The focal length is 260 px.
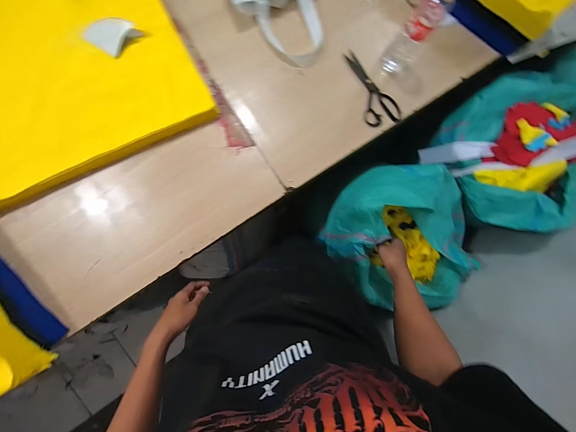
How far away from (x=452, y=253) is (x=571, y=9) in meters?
0.786

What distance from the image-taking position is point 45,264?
57.7 centimetres

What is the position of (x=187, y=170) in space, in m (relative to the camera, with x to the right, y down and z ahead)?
(-0.244, -0.110, 0.623)

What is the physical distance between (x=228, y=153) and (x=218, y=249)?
625 mm

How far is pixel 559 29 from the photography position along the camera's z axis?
2.497 feet

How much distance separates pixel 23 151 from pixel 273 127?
0.543 metres

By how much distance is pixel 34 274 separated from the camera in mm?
574

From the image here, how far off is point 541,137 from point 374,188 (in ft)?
1.694

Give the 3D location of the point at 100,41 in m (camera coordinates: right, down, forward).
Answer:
(-0.408, -0.379, 0.554)

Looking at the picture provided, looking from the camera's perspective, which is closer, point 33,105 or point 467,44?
point 33,105

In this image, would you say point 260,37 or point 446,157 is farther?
point 446,157

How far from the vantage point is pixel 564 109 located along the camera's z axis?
0.705 meters

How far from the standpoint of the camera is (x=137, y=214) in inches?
23.66

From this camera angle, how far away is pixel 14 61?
0.522 meters

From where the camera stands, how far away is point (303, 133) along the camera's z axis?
0.677 metres

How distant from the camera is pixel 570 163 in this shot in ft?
2.433

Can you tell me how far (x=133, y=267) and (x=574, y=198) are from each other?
1.130 metres

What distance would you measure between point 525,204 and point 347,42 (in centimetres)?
65.7

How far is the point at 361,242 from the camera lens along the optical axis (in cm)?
63.2

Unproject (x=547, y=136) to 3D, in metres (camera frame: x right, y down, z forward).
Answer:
(0.704, -0.217, 0.693)

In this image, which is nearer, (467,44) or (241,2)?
(241,2)
